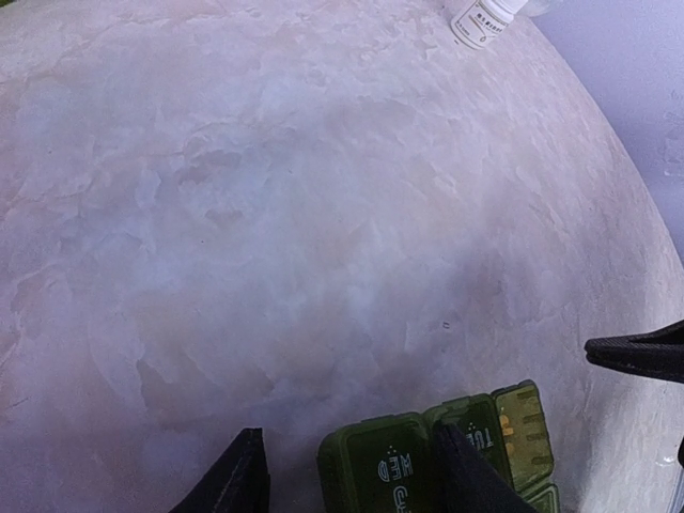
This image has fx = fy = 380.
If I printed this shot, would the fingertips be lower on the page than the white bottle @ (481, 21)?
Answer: Yes.
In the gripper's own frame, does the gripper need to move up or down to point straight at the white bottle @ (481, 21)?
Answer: Go up.
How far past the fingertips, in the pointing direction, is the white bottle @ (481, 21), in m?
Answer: Estimated 0.215 meters.
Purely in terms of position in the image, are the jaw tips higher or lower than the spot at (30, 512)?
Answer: The jaw tips are higher in the image.
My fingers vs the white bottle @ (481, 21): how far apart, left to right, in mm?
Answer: Maybe 100 millimeters right.
